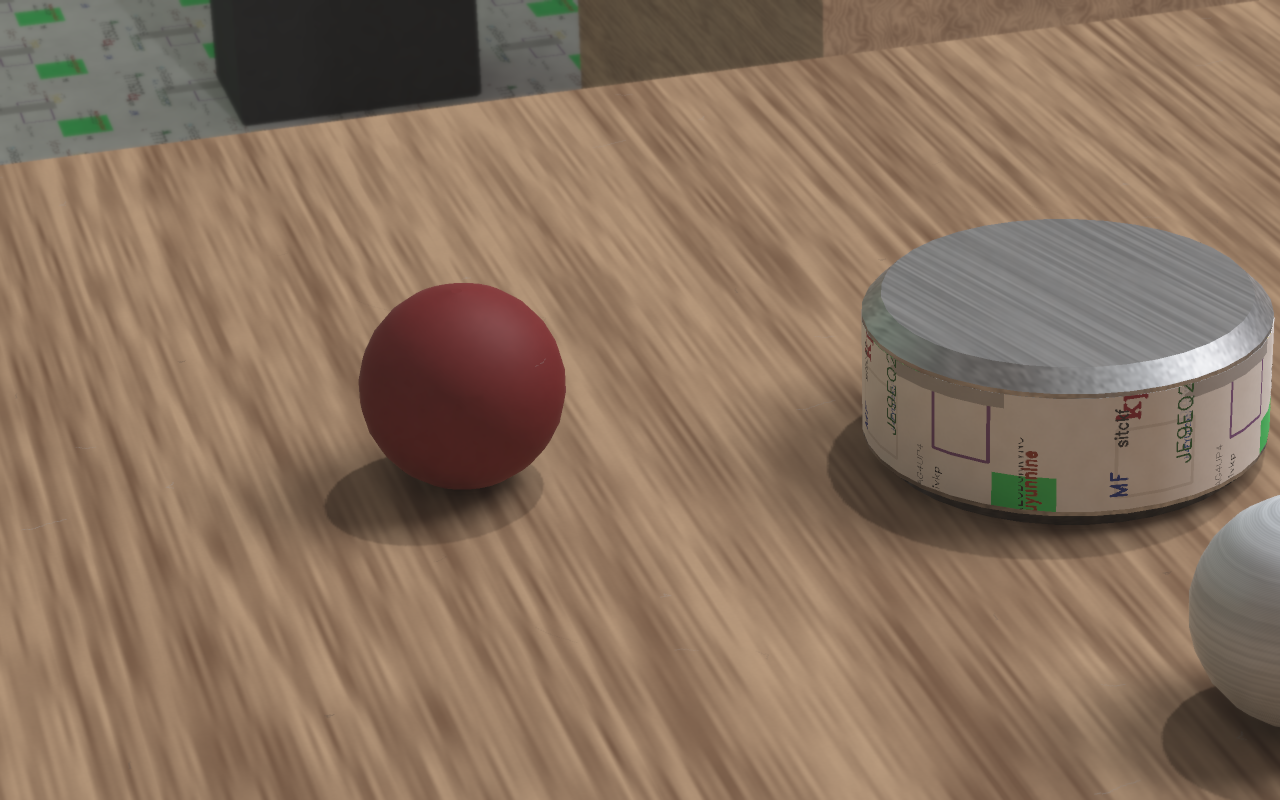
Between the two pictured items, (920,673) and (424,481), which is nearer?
(920,673)

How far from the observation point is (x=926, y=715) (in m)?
0.66

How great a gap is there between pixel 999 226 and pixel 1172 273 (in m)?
0.04

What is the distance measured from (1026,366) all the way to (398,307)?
0.425 feet

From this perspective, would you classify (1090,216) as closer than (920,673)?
No

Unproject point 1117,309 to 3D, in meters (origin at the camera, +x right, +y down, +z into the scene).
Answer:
(0.098, -0.018, 0.734)

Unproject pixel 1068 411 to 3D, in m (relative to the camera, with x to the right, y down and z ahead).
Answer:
(0.085, 0.002, 0.709)

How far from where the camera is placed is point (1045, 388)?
70.9 centimetres

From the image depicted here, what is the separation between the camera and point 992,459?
718mm

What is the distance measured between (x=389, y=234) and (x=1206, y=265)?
218 mm

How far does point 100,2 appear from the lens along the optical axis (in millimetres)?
3835

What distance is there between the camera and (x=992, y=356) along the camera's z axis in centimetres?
71.5

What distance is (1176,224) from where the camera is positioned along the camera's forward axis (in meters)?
0.86

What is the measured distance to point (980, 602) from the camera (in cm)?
69.6

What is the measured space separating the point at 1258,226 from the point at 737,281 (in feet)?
0.42

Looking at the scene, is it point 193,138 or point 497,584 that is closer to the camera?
point 497,584

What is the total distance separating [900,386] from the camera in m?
0.73
